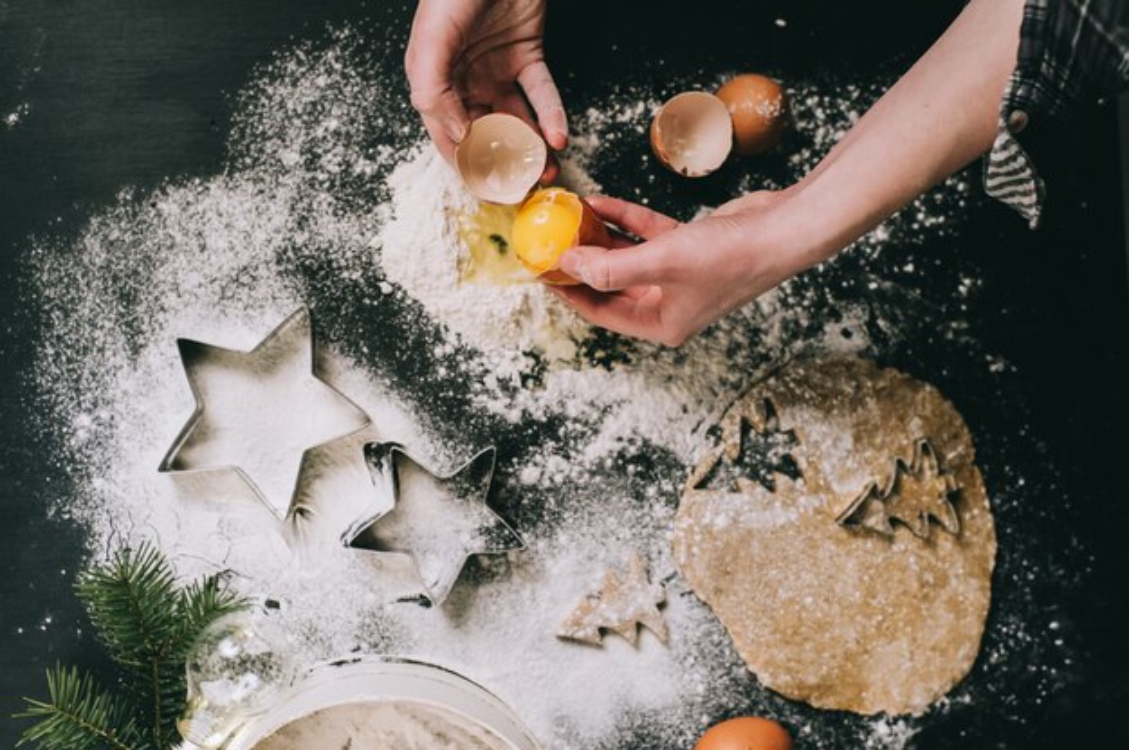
**Question:** How much is the distance from the metal star cookie cutter at (253, 381) to the cracked eggshell at (500, 159)? Answer in centimetres.
**Answer:** 17.3 centimeters

**Question:** I'd like the distance from the camera to the metal star cookie cutter at (253, 381). Answer in centimetres.
**Answer:** 72.1 centimeters

**Question:** What's the depth to the rolled out dough? Answer in centimetres.
**Answer:** 71.9 centimeters

**Question:** Between the rolled out dough at (826, 567) and pixel (107, 503), how far is it? Answer in centimetres.
**Answer:** 37.9 centimeters

**Question:** Report the depth value at the cracked eggshell at (500, 159). Answer in centimetres.
**Answer:** 71.2 centimeters

